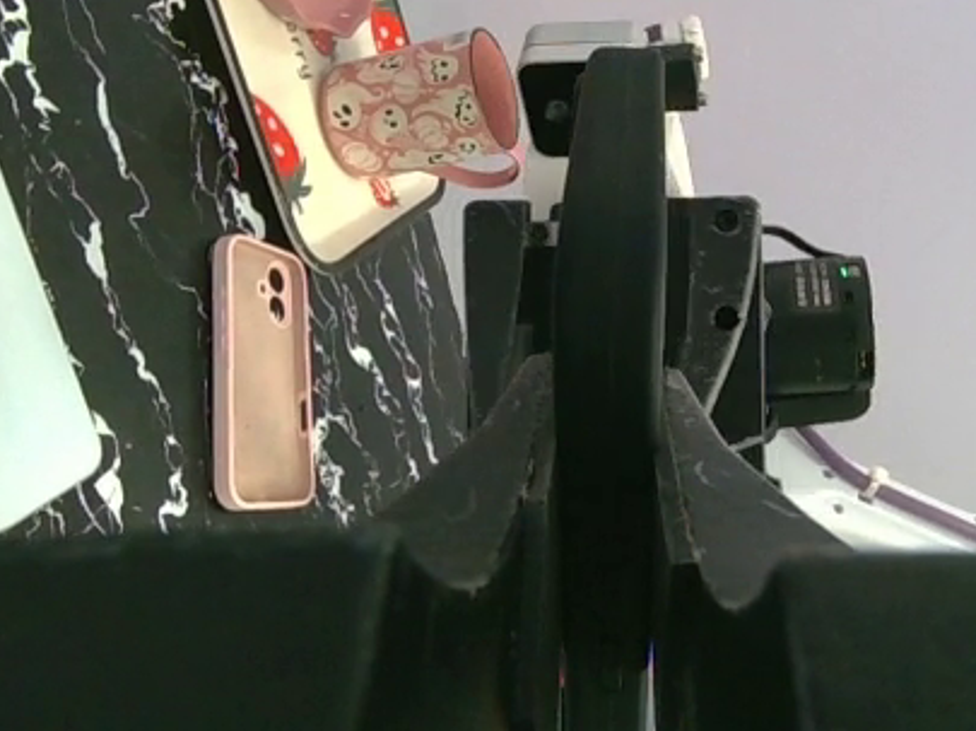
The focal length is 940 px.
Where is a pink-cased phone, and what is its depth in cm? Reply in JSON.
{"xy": [266, 457], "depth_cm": 52.8}
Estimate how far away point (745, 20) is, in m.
0.81
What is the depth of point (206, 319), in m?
0.51
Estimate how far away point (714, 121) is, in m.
0.83
